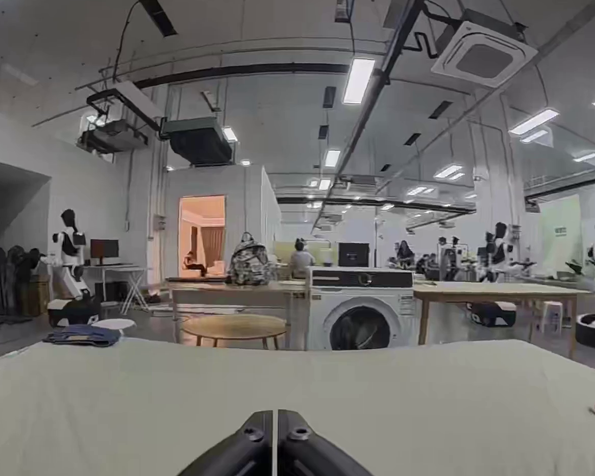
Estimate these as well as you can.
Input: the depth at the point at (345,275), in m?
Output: 1.545
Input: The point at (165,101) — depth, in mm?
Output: 5625
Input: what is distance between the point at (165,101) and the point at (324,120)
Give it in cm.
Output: 481.1
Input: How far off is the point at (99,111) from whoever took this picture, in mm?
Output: 4263
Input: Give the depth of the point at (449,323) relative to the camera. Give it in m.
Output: 4.381
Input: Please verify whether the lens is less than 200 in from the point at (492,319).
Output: yes
